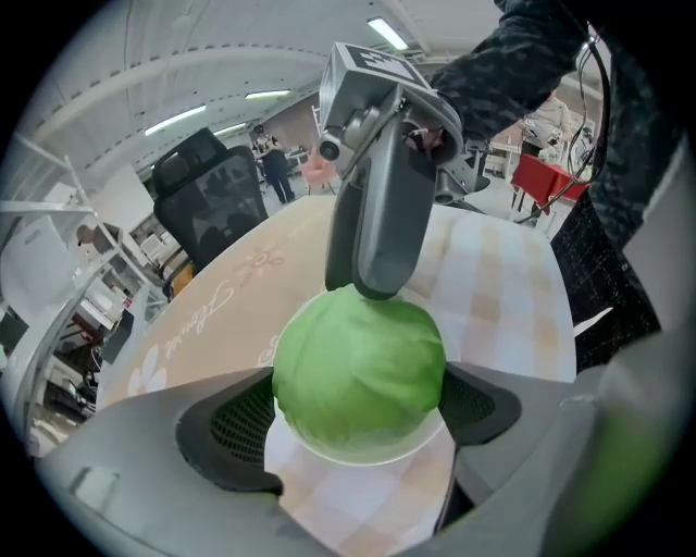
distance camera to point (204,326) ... 18 centimeters.
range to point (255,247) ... 30 centimeters.
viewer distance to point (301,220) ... 34 centimeters.
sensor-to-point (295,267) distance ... 23 centimeters.
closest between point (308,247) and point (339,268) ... Point (339,268).
